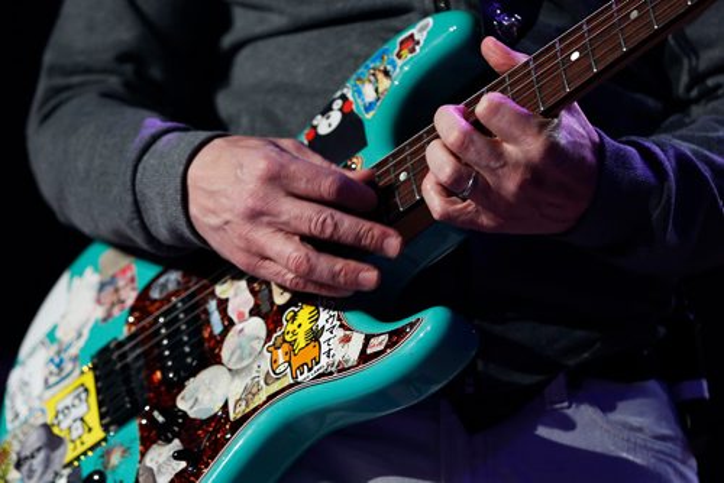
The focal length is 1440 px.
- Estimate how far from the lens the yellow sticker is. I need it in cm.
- Roughly 118.2 cm.
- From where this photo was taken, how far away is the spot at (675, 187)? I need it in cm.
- Approximately 102.8 cm.
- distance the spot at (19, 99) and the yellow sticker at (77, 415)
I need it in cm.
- roughly 41.1 cm
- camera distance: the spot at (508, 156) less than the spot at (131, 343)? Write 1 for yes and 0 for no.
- 1
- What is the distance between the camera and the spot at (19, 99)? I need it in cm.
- 145.5 cm, roughly.
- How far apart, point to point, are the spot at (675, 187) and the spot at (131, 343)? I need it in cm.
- About 45.7 cm.
